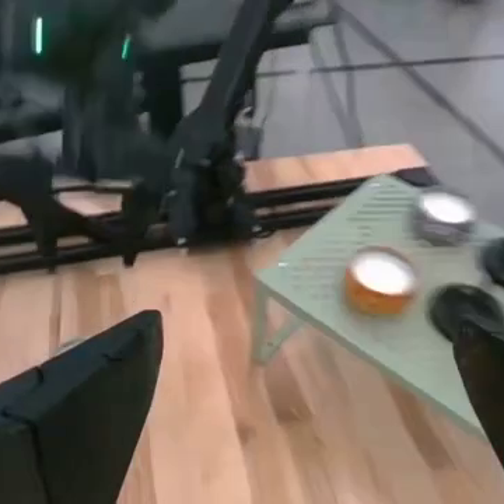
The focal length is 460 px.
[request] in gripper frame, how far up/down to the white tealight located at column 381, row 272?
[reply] Down 9.6 centimetres
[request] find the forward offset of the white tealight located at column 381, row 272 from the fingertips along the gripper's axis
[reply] Roughly 26.4 centimetres
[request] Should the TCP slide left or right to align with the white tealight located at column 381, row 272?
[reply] Right
